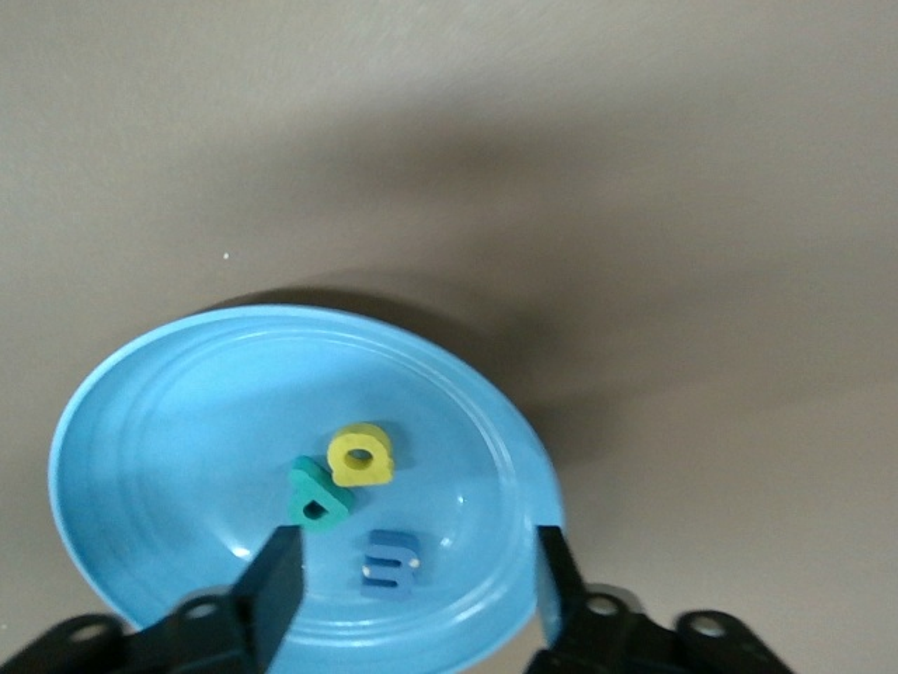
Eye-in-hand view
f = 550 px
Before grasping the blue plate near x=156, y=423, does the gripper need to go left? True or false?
True.

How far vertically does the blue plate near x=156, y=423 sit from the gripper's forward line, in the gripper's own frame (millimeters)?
26 mm up.

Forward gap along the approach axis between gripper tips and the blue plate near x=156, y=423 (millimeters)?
Approx. 50 mm.

